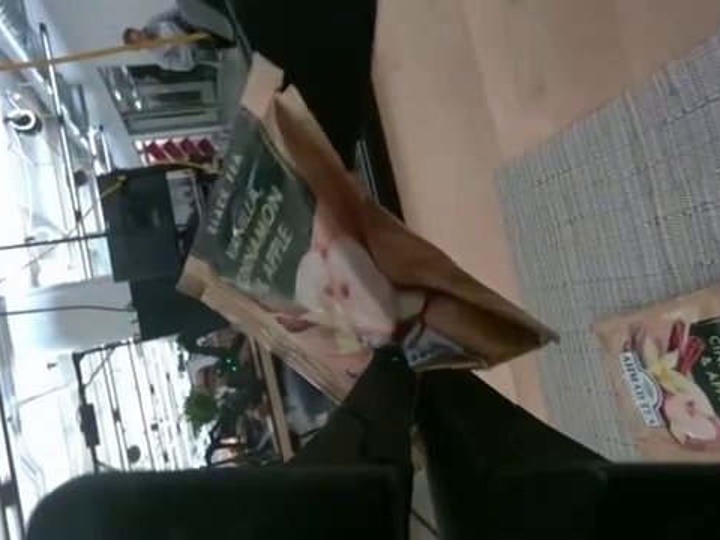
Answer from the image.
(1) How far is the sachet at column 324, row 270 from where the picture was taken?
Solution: 9.7 cm.
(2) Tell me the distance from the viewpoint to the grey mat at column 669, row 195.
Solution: 18.3 cm.
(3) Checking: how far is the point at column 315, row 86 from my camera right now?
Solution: 8.9 cm.
